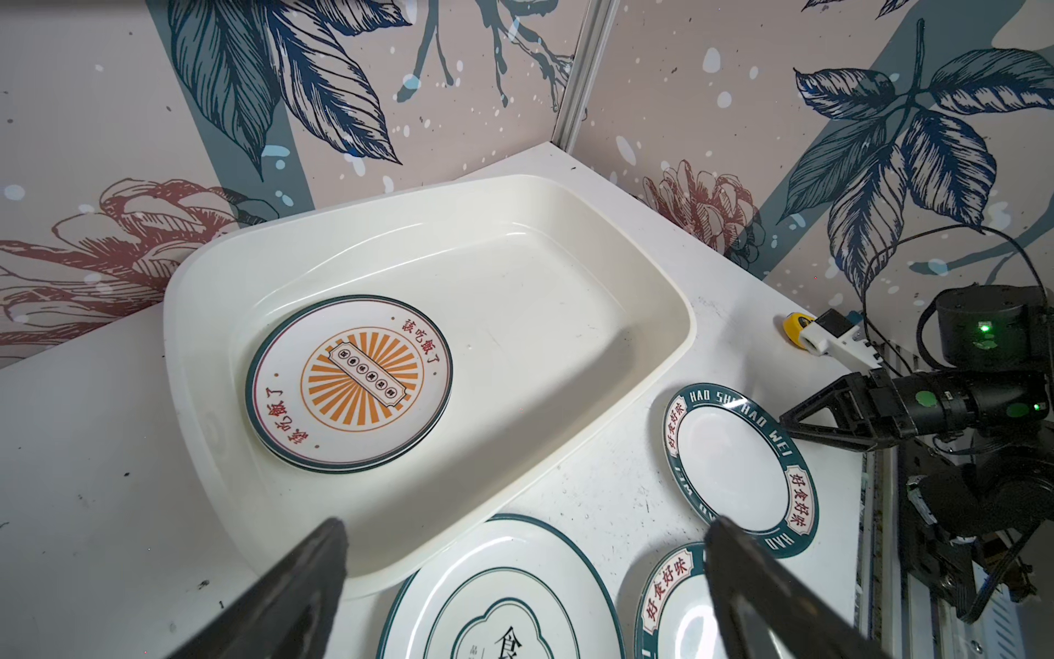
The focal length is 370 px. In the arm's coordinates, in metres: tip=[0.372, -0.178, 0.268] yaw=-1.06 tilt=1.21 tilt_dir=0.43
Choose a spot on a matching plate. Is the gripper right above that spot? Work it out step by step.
Matching plate: at (510, 596)
Where the gripper would land: (452, 634)
Error right in the picture ≈ 0.043 m
Error up in the picture ≈ 0.023 m
Picture right, in the arm's axes = (cos(yaw), sin(yaw)) = (cos(-1.06), sin(-1.06)) = (0.489, -0.872)
Picture up, in the arm's axes = (-sin(yaw), cos(yaw)) = (0.872, 0.489)
Move = error right × picture right + error up × picture up = 0.043 × (0.489, -0.872) + 0.023 × (0.872, 0.489) = (0.041, -0.026) m
Target = tip + move = (0.372, -0.178) + (0.041, -0.026) = (0.413, -0.204) m
Distance to move = √(0.041² + (-0.026)²) = 0.049 m
Lined up (within 0.02 m)? 0.049 ≥ 0.02, so no
